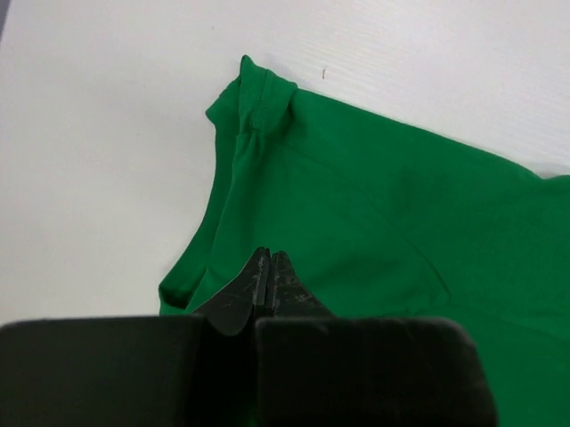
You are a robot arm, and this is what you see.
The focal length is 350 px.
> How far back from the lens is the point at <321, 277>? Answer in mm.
It's roughly 263 mm from the lens.
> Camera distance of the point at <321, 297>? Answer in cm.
It's roughly 26.4 cm from the lens.
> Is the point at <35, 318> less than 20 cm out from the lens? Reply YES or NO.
NO
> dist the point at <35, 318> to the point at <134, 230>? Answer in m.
Close to 0.141 m.
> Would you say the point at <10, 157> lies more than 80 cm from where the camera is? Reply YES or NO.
NO
